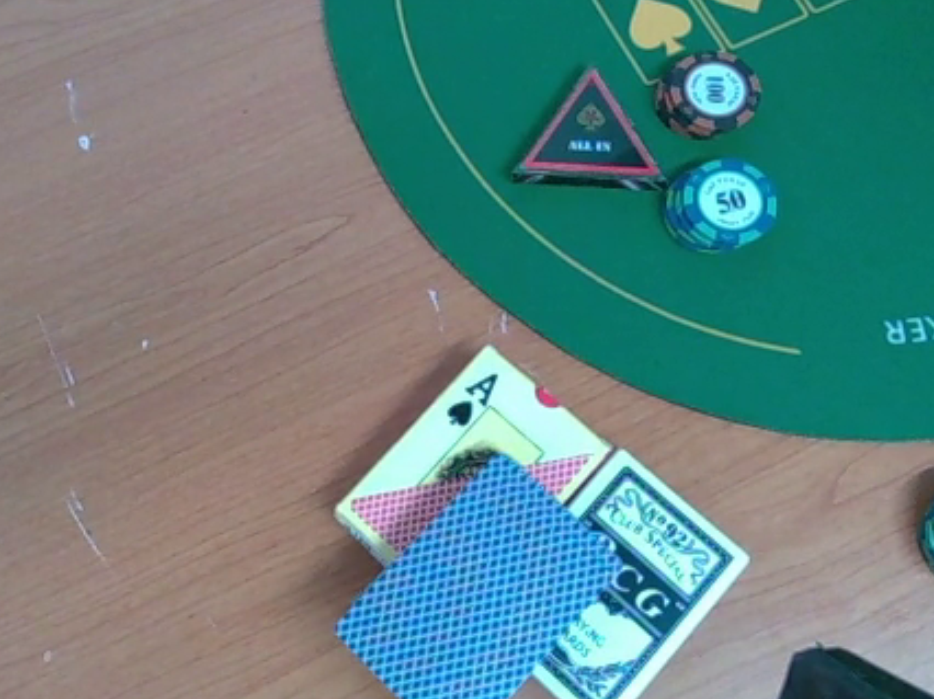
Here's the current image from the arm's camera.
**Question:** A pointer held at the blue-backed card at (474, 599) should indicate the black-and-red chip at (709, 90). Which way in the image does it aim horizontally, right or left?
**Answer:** right

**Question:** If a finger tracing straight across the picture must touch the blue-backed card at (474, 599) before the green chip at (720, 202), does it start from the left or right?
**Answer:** left

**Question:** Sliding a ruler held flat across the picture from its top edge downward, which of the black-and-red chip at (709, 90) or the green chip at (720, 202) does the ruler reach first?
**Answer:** the black-and-red chip

